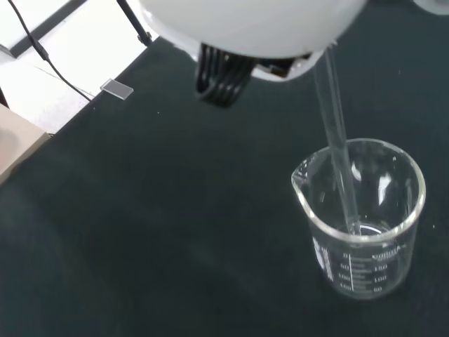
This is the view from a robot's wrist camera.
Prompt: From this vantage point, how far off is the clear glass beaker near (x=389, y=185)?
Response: 271 mm

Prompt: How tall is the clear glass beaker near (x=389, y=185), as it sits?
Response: 100 mm

